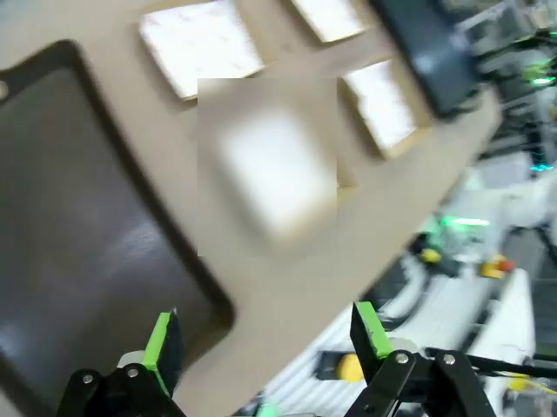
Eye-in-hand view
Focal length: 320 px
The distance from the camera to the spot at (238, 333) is 14.1 inches.
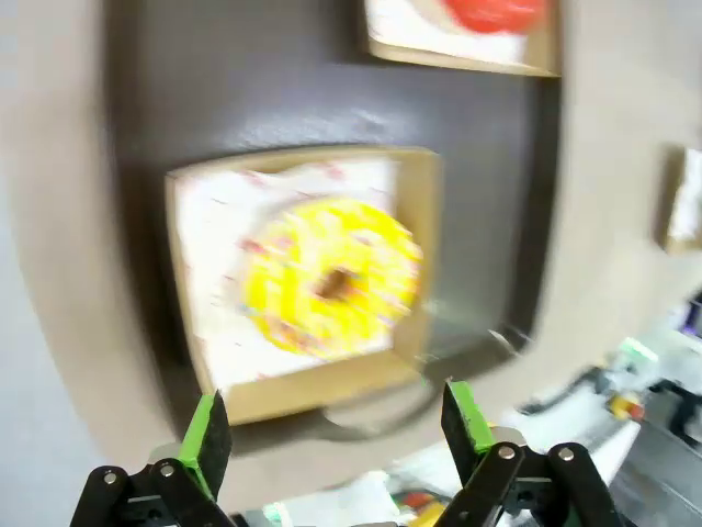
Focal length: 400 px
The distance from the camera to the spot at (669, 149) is 14.8 inches.
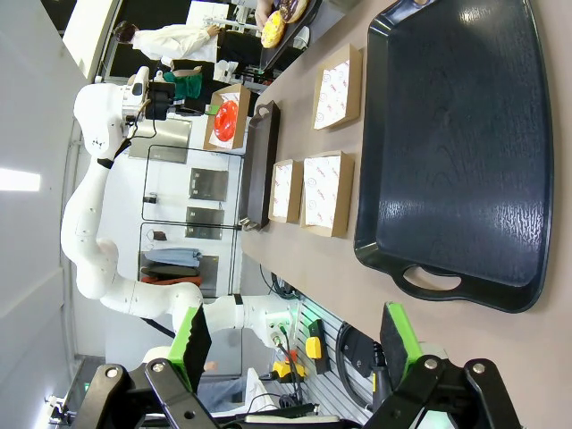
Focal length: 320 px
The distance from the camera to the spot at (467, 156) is 11.9 inches.
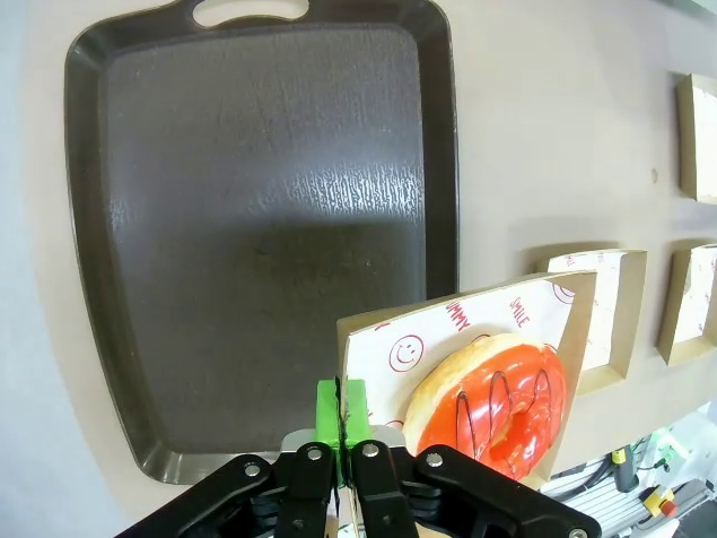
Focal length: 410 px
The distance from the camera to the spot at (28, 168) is 9.9 inches.
